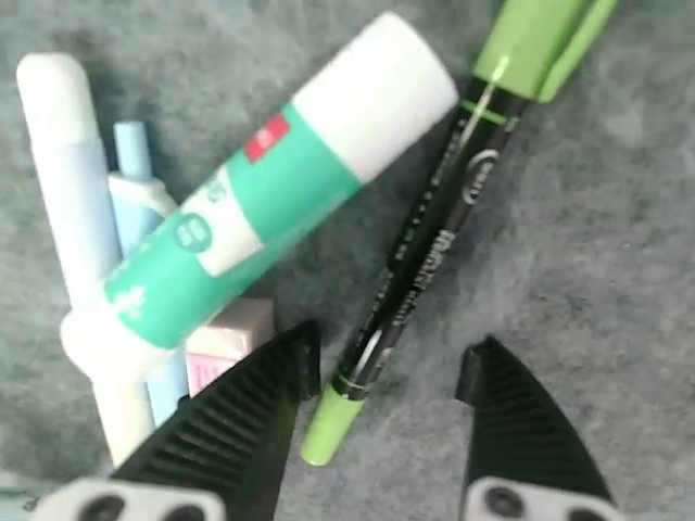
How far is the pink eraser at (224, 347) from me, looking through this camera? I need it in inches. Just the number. 4.4
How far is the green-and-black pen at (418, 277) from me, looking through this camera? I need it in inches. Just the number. 4.2
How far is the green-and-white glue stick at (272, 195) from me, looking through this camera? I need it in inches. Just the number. 3.5
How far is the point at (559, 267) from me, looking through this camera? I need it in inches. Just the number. 4.4
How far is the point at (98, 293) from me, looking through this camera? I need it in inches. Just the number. 3.9
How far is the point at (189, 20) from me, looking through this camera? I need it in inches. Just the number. 3.7
